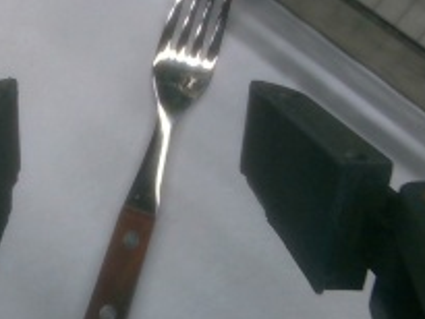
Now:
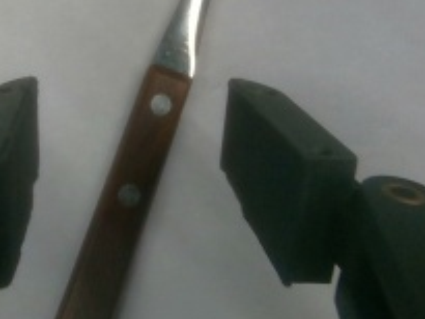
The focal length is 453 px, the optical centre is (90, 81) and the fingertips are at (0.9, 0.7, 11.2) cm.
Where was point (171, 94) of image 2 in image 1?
[139, 230]
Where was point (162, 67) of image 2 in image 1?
[133, 208]
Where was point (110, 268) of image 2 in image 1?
out of view
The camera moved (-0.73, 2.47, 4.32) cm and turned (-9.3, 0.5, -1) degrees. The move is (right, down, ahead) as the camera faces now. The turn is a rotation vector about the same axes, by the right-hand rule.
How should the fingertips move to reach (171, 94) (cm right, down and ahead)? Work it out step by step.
In image 1: (139, 230)
Lens distortion: small
Corrected for the turn = (139, 230) rotated by (9.3, -0.5, 1) degrees = (131, 153)
Parallax in y = 153 - 94 = 59 px
Pixels from centre = 153 - 81 = 72 px
Depth = (focal length × move down - pixels from centre × move ahead) / parallax = (453 × 2.47 - 72 × 4.32) / 59 = (1118.91 - 311.04) / 59 = 807.87 / 59 = 13.7 cm
Right of the camera = (x - centre x) × depth / focal length = (171 - 90) × 13.7 / 453 = 2.4 cm
Down from the camera = (y - centre y) × depth / focal length = (94 - 81) × 13.7 / 453 = 0.4 cm
Offset = (right, down, depth) - fingertips = (2.4, 0.4, 13.7) - (0.9, 0.7, 11.2) = (1.5, -0.3, 2.5) cm
Between the fingers? no
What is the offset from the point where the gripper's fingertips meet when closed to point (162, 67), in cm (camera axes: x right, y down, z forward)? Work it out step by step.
In image 1: (133, 208)
Lens distortion: small
Corrected for the turn = (133, 208) rotated by (9.3, -0.5, 1) degrees = (126, 132)
Parallax in y = 132 - 67 = 65 px
Pixels from centre = 132 - 81 = 51 px
Depth = (focal length × move down - pixels from centre × move ahead) / parallax = (453 × 2.47 - 51 × 4.32) / 65 = (1118.91 - 220.32) / 65 = 898.59 / 65 = 13.8 cm
Right of the camera = (x - centre x) × depth / focal length = (162 - 90) × 13.8 / 453 = 2.2 cm
Down from the camera = (y - centre y) × depth / focal length = (67 - 81) × 13.8 / 453 = -0.4 cm
Offset = (right, down, depth) - fingertips = (2.2, -0.4, 13.8) - (0.9, 0.7, 11.2) = (1.3, -1.1, 2.6) cm
Between the fingers? no
